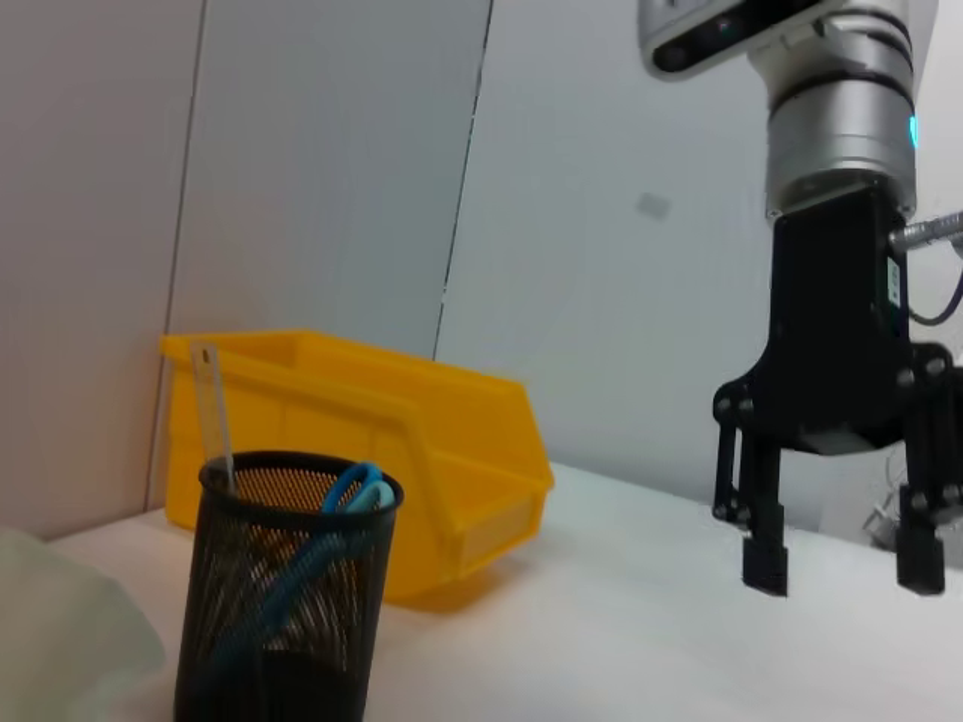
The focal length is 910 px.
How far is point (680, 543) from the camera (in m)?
0.71
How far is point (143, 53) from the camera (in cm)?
52.3
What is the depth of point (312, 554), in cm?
34.5
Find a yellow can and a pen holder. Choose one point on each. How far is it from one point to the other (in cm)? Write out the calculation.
Yellow can: pixel (408, 453), depth ~ 48.7 cm
Pen holder: pixel (288, 603), depth ~ 34.9 cm
Difference across the image ~ 5.7 cm
Depth difference = 48.7 - 34.9 = 13.8 cm
Distance = sqrt(difference across the image**2 + depth difference**2) = sqrt(5.7**2 + 13.8**2) = 14.9 cm
